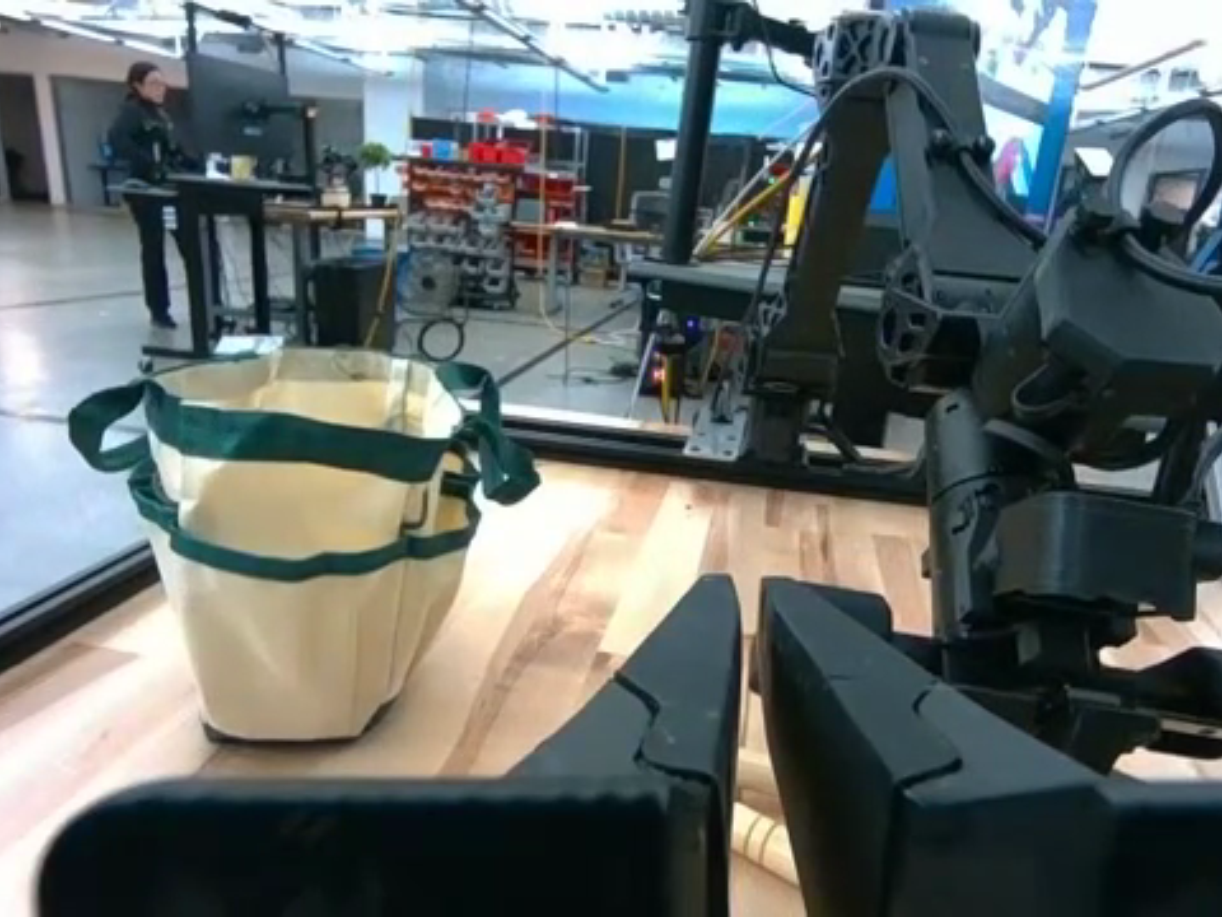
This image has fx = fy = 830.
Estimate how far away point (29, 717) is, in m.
0.375
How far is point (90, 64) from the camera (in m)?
4.648
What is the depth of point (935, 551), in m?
0.325
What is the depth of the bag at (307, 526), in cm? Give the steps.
Real size ≈ 15.3 cm
Edges: (166, 593), (502, 434)
Size in the image = √((502 - 166)² + (593 - 434)²) = 372 px
Depth = focal length × real size / size in the image = 830 × 15.3 / 372 = 34.1 cm
